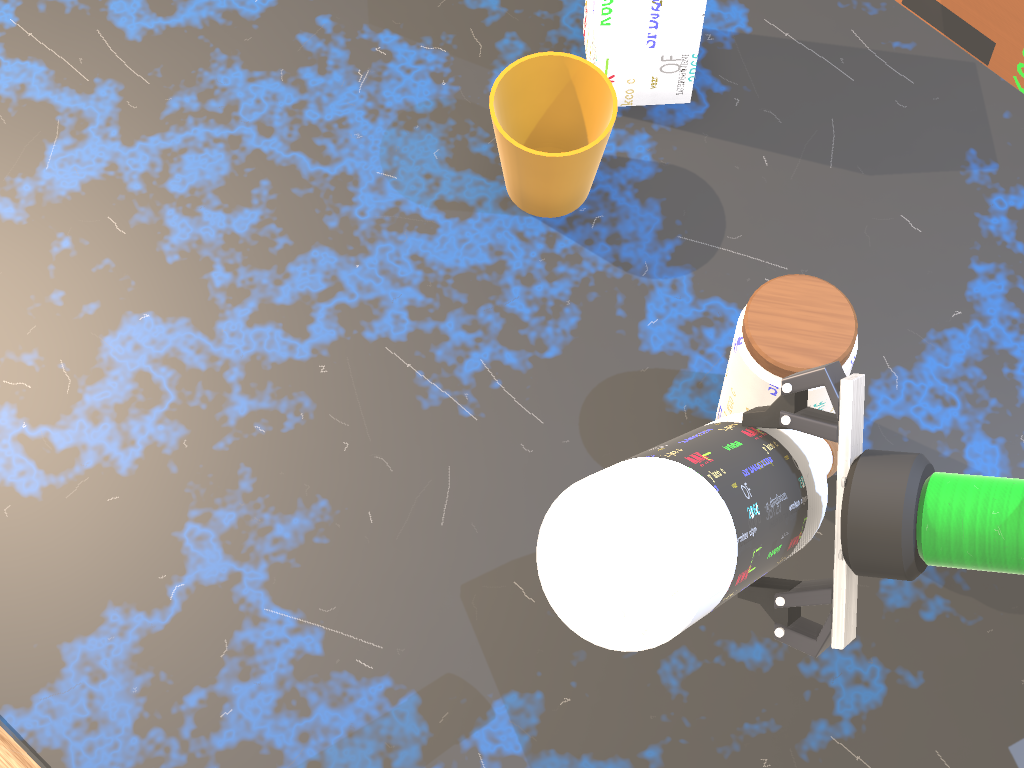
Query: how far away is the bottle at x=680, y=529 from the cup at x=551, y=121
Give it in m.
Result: 0.70 m
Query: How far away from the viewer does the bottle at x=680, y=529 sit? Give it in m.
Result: 0.88 m
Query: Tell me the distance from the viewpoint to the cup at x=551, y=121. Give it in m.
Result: 1.53 m
